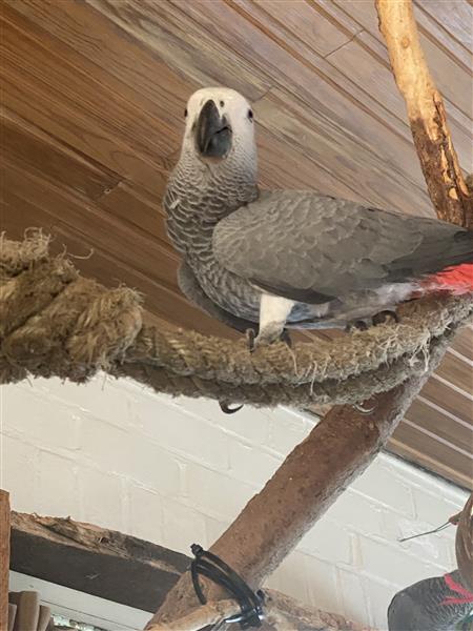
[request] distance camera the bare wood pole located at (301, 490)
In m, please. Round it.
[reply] 1.23 meters
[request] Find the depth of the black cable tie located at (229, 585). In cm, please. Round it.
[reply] 118 centimeters
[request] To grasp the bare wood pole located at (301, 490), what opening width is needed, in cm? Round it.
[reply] 6 centimeters
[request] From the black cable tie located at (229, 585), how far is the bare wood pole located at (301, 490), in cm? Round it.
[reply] 12 centimeters
